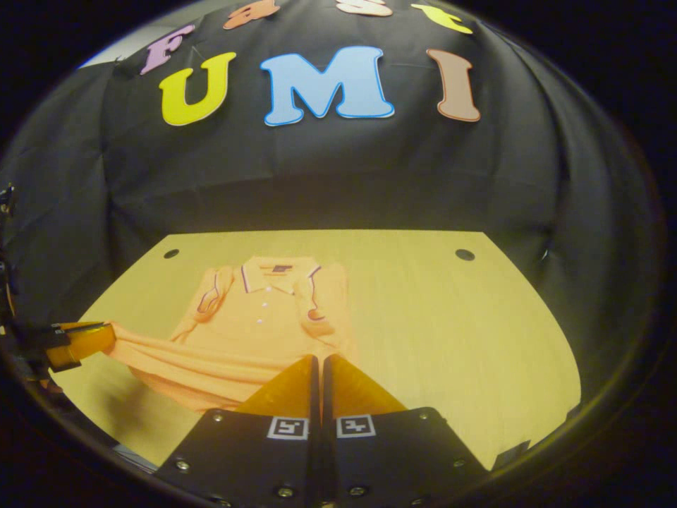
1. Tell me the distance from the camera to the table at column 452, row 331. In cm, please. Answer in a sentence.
The scene depth at the table at column 452, row 331 is 32.4 cm.
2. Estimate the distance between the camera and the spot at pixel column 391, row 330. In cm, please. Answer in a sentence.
The estimated depth of the spot at pixel column 391, row 330 from the camera is 34.0 cm.
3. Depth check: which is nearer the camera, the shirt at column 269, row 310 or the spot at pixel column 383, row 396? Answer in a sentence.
Of the shirt at column 269, row 310 and the spot at pixel column 383, row 396, the shallower in depth is the spot at pixel column 383, row 396.
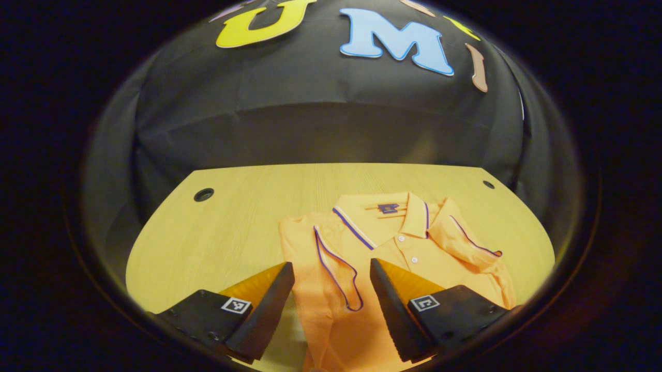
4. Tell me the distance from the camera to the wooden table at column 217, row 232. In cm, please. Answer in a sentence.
The scene depth at the wooden table at column 217, row 232 is 21.9 cm.
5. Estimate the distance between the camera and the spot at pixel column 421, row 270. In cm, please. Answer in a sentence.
The estimated depth of the spot at pixel column 421, row 270 from the camera is 17.2 cm.
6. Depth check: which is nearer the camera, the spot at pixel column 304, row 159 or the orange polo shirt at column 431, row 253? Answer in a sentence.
Of the spot at pixel column 304, row 159 and the orange polo shirt at column 431, row 253, the shallower in depth is the orange polo shirt at column 431, row 253.
